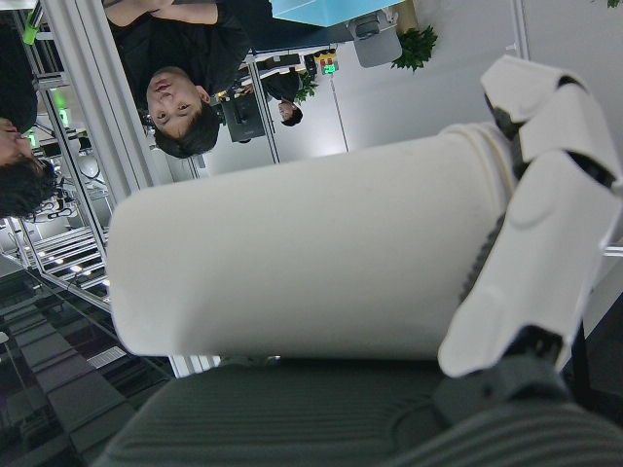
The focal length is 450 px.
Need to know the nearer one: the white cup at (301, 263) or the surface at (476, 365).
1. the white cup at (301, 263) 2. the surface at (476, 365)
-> 2.
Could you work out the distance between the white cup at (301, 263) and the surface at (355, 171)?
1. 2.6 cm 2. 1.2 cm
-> 1.
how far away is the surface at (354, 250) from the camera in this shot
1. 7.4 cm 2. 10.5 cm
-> 2.
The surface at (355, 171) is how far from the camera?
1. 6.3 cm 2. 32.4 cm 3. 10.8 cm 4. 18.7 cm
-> 3.
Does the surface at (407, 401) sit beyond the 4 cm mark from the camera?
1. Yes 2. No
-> 1.
